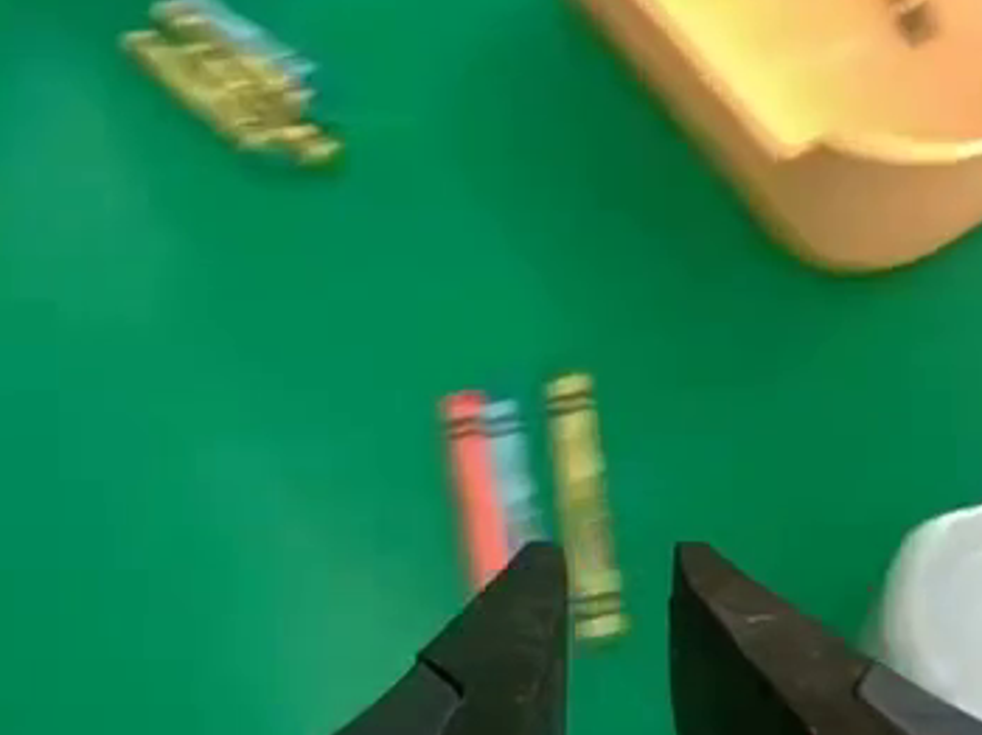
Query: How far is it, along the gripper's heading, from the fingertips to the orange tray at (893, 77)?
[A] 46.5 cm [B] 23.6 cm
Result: B
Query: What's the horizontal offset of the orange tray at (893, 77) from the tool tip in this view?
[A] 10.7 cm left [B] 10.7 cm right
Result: B
